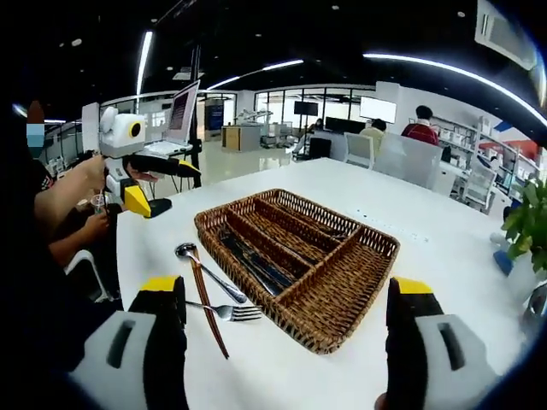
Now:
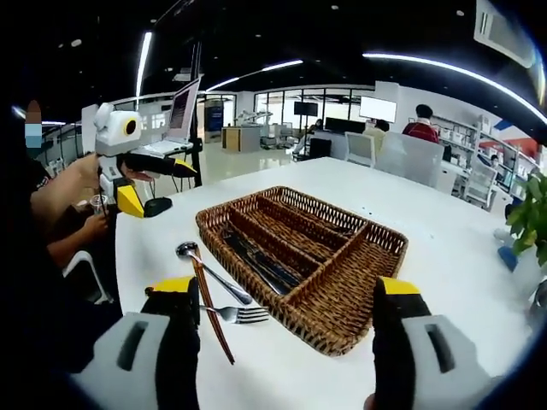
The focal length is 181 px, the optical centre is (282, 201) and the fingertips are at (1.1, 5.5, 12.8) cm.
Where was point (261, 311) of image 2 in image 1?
[254, 310]
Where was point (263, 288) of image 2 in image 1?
[257, 288]
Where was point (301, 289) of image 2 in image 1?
[292, 290]
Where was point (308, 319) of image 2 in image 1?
[297, 318]
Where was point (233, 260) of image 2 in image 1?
[229, 262]
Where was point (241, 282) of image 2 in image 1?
[236, 282]
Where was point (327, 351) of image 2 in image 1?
[315, 349]
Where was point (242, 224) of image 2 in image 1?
[239, 226]
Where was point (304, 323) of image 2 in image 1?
[293, 322]
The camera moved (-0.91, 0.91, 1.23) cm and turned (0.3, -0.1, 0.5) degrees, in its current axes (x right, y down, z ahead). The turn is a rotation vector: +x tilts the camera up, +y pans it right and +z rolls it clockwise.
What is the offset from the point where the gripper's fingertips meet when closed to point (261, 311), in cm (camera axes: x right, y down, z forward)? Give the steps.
Same point in image 1: (254, 310)
Lens distortion: too large to triangulate
Depth ≈ 21.0 cm
Right of the camera ≈ -2.8 cm
Down from the camera ≈ 15.0 cm
Offset = (right, down, depth) - fingertips = (-2.8, 15.0, 21.0) - (1.1, 5.5, 12.8) = (-3.9, 9.5, 8.2) cm
Would the fingertips close on that exact spot? no
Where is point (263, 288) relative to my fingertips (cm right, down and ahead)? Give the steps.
Same point in image 1: (257, 288)
Lens distortion: small
Without the rotation = (257, 288) rotated by (-0.3, 0.1, -0.5) degrees = (258, 289)
Shift in x = 258 - 263 = -5 px, too small to triangulate
Depth ≈ 19.6 cm
Right of the camera ≈ -2.3 cm
Down from the camera ≈ 10.4 cm
Offset = (right, down, depth) - fingertips = (-2.3, 10.4, 19.6) - (1.1, 5.5, 12.8) = (-3.4, 4.9, 6.8) cm
Would the fingertips close on that exact spot? no
